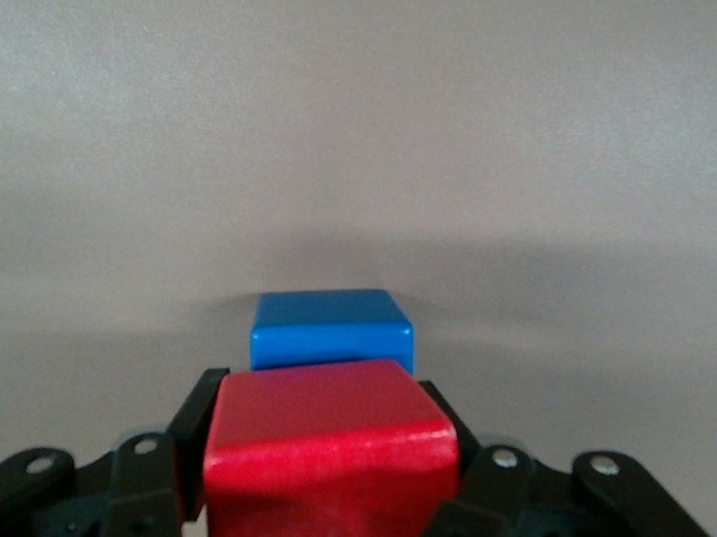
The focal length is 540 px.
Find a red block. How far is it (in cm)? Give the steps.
Location: (328, 443)
Opposite edges: (204, 448), (457, 448)
Apparent size = 457 − 204 = 253 px
True size ≈ 5.3 cm
Distance = focal length × true size ÷ apparent size = 540 × 5.3 ÷ 253 = 11.3 cm
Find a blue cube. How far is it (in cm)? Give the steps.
Location: (331, 328)
Opposite edges: (252, 327), (413, 330)
Apparent size = √((413 − 252)² + (330 − 327)²) = 161 px
True size ≈ 4.9 cm
Distance = focal length × true size ÷ apparent size = 540 × 4.9 ÷ 161 = 16.4 cm
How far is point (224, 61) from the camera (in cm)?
19.9
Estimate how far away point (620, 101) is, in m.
0.217
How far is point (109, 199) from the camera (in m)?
0.198
